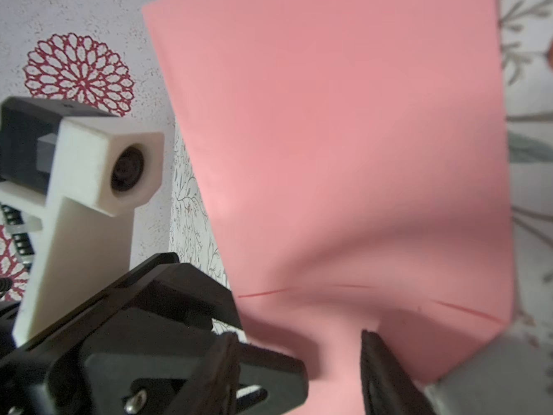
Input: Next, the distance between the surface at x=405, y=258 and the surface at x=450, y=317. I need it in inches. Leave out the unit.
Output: 0.7
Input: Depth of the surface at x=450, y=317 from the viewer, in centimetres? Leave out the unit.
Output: 7.2
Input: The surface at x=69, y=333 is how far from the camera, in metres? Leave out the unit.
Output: 0.112
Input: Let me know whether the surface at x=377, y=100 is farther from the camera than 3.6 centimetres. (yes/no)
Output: yes
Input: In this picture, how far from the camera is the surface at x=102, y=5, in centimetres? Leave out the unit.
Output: 55.0
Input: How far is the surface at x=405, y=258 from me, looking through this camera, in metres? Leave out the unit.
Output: 0.079
